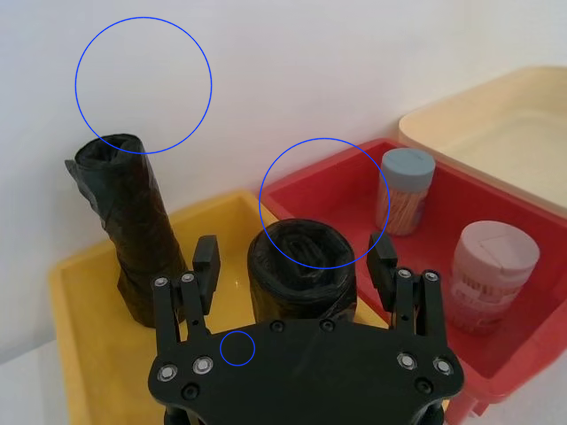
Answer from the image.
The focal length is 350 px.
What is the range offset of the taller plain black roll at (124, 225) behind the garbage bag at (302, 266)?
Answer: 10.7 cm
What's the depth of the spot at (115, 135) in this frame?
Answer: 24.1 cm
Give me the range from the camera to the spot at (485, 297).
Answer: 25.1 cm
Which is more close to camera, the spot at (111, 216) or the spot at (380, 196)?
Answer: the spot at (111, 216)
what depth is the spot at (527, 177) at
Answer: 44.5 cm
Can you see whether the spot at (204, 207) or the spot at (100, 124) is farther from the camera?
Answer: the spot at (204, 207)
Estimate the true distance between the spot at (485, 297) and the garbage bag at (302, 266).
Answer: 18.5 cm
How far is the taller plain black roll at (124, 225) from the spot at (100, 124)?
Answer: 7.5 cm
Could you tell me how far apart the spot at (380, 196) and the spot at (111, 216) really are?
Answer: 25.2 cm
